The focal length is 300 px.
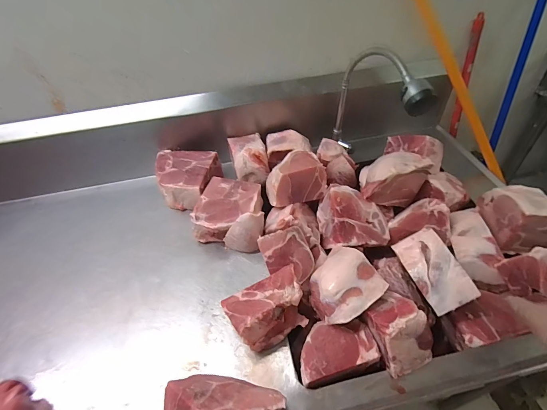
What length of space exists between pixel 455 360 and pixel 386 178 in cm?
35.9

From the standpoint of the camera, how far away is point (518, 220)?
1.892 ft

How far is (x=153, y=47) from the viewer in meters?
0.723

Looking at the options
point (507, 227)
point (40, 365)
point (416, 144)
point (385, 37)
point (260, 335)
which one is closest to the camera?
point (260, 335)

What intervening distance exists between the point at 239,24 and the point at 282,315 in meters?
0.686

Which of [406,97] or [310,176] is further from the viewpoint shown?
[310,176]

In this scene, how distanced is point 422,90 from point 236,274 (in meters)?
0.486

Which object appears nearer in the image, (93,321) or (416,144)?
(93,321)

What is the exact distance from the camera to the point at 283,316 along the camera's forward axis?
51.0cm

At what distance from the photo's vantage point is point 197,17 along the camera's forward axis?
28.40 inches

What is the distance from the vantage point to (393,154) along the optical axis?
0.716m

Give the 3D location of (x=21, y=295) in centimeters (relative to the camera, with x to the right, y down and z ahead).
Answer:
(-53.7, 19.4, 64.9)

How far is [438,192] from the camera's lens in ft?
2.304

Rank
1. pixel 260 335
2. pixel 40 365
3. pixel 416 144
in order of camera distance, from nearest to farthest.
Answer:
pixel 260 335 < pixel 40 365 < pixel 416 144

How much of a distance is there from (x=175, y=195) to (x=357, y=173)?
1.497 ft

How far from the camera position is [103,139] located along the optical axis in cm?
81.6

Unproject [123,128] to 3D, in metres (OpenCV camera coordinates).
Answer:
(-0.404, -0.205, 0.817)

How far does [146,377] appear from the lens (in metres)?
0.513

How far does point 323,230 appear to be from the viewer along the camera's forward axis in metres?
0.698

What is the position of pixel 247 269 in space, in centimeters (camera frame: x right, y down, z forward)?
(-5.5, 13.8, 64.5)

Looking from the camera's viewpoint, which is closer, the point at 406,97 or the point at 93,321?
the point at 406,97

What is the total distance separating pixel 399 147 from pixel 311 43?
36.2 centimetres

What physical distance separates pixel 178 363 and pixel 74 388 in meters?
0.179
